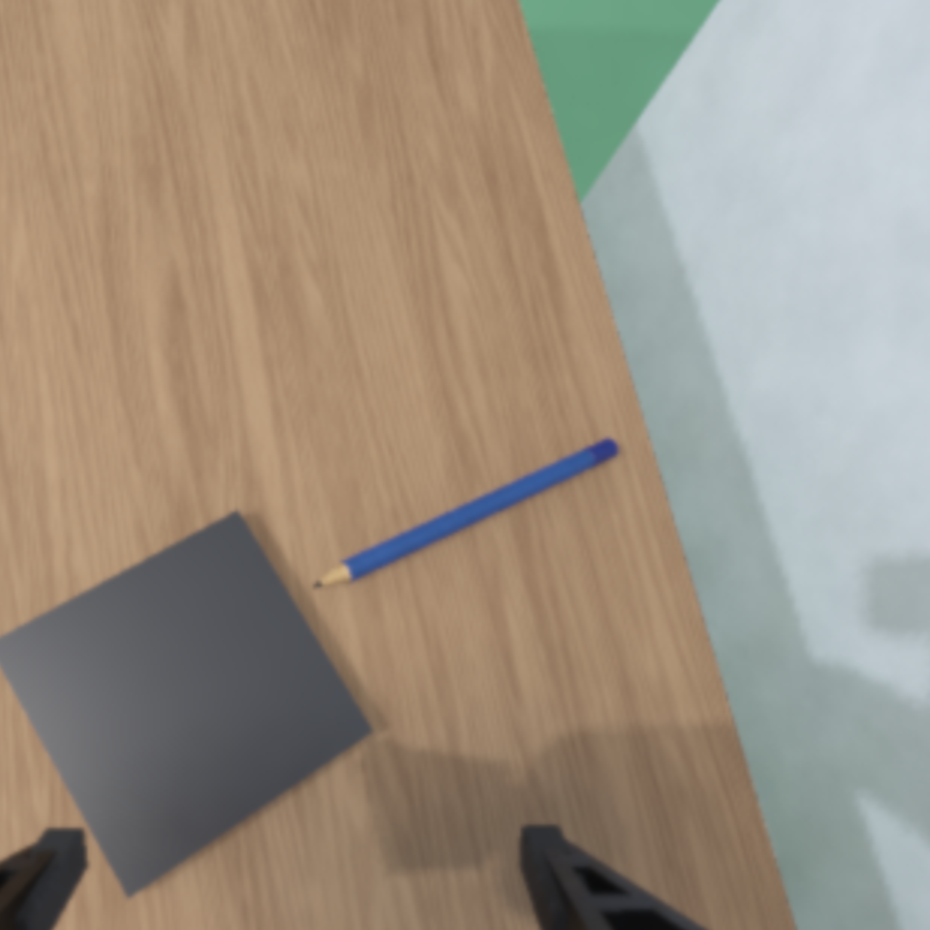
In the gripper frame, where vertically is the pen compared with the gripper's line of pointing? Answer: Approximately 1.5 in up.
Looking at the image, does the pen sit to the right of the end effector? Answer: Yes
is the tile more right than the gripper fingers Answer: No
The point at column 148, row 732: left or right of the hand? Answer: Hmm, left.
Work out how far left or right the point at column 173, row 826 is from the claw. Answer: That's 1.7 in to the left.
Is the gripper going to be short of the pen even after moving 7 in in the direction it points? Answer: No
